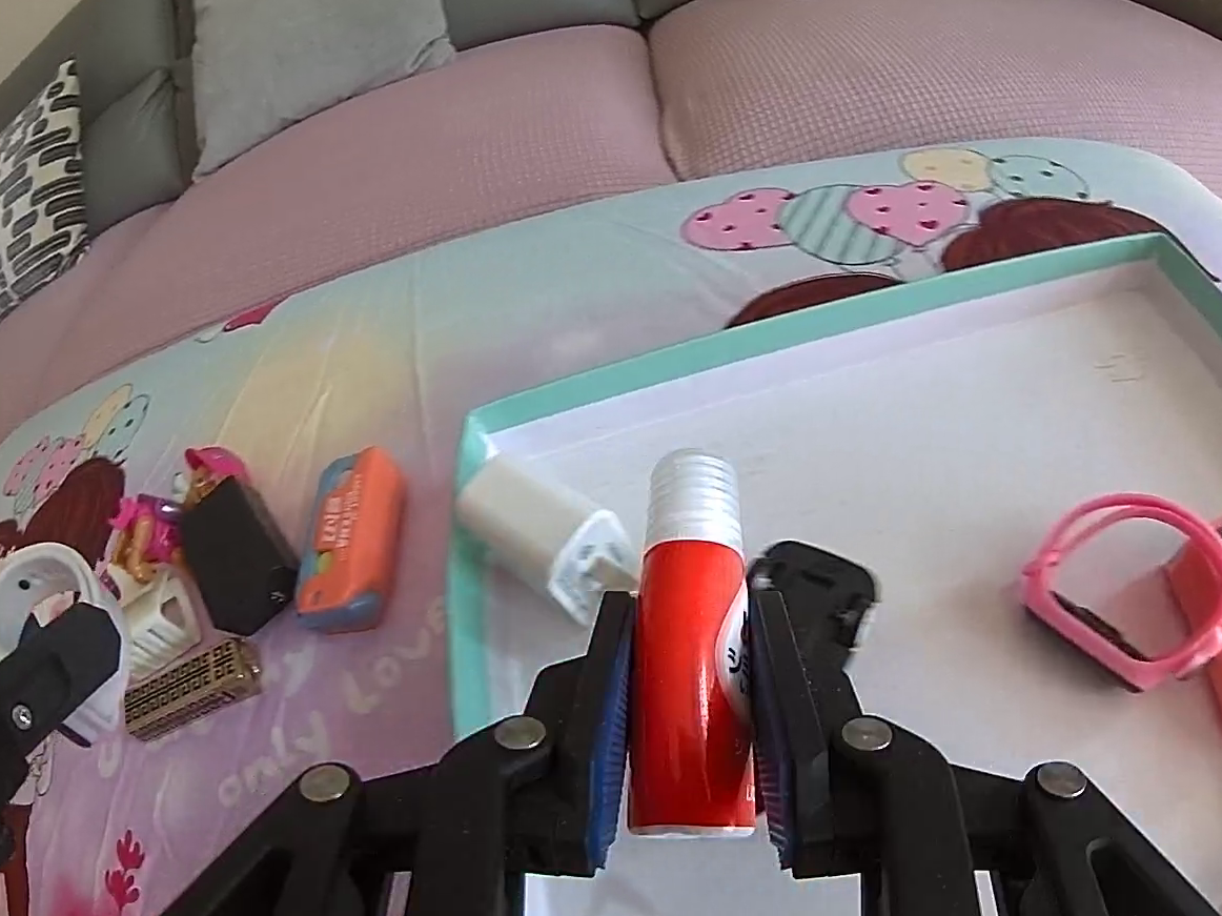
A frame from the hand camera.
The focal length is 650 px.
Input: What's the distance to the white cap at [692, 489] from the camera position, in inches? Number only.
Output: 5
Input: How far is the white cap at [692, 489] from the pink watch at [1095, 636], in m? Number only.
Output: 0.12
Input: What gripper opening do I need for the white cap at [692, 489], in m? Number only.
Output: 0.02
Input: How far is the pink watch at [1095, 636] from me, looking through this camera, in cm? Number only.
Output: 14
